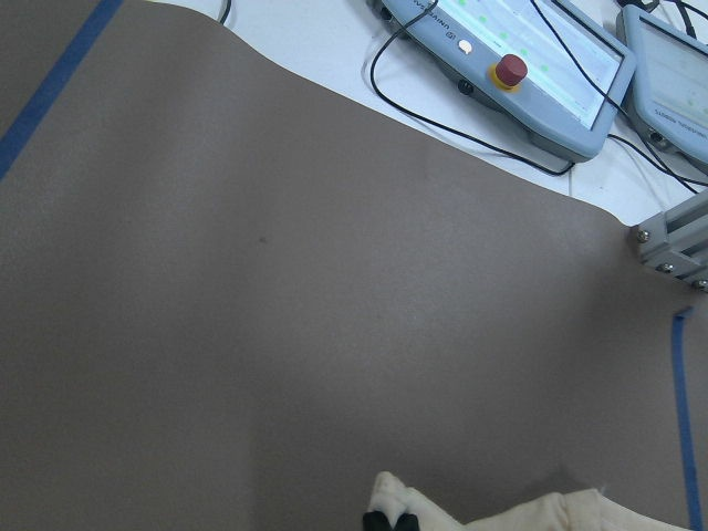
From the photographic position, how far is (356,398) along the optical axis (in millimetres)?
245

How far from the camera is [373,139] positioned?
316 mm

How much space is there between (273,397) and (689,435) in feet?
0.85

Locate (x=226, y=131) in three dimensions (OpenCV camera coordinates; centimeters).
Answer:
(-6.9, -7.4, 27.8)

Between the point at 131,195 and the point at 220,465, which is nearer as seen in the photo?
the point at 220,465

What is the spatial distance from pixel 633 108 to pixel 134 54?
554 millimetres

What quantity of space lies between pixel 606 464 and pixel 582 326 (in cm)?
8.0

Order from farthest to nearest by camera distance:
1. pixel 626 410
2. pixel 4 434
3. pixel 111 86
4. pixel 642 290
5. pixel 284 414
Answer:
pixel 642 290, pixel 626 410, pixel 111 86, pixel 284 414, pixel 4 434

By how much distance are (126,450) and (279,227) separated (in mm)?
124

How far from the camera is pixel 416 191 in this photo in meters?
0.31

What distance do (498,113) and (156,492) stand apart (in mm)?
475

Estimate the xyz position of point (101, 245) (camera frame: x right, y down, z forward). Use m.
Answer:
(-0.113, -0.010, 0.229)

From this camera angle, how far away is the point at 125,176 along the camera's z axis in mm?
246

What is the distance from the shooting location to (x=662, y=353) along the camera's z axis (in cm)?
33.5

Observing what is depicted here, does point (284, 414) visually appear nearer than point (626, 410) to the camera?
Yes

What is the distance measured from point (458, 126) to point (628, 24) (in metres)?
0.35

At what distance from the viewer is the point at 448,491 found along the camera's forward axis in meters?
0.24

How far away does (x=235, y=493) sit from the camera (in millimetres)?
209

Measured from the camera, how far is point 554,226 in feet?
1.13

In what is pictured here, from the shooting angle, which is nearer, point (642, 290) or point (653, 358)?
point (653, 358)

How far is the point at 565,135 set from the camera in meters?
0.51

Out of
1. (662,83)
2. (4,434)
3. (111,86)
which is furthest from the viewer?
(662,83)

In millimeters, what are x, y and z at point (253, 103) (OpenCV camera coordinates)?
(-57, -94, 293)
